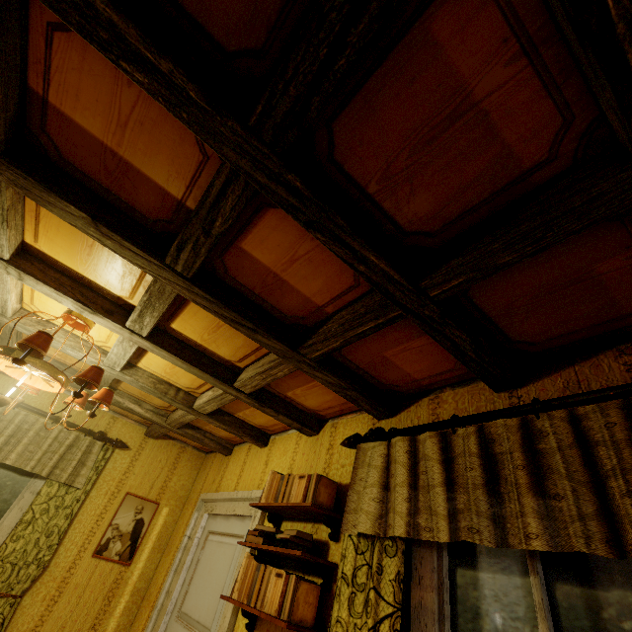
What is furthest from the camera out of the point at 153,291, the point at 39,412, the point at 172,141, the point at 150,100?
the point at 39,412

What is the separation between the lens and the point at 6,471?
3320mm

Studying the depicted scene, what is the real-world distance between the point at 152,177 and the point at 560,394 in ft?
6.84

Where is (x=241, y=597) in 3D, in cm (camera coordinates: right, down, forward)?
(-47, 179, 200)

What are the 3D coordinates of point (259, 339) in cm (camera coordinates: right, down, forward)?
(-33, 14, 186)

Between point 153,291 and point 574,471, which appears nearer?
point 574,471

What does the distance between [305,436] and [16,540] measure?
2980 mm

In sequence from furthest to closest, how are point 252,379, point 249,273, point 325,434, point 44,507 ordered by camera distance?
point 44,507
point 325,434
point 252,379
point 249,273

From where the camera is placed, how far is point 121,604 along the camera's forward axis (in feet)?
11.1

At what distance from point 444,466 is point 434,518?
0.75 ft

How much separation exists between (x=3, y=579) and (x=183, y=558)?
1534 millimetres

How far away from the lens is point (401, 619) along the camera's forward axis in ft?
4.81

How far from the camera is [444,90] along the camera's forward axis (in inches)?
35.9

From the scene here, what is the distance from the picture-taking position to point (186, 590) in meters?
3.08

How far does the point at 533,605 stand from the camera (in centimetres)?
121

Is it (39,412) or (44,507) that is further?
(39,412)

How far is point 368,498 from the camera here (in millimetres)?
1688

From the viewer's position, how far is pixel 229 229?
57.5 inches

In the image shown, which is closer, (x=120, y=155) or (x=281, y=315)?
(x=120, y=155)

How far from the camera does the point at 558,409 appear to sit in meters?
1.32

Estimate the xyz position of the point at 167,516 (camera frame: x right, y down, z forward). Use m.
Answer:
(-1.86, 2.52, 3.96)

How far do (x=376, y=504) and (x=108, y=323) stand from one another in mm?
2004

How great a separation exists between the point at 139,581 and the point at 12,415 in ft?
7.55
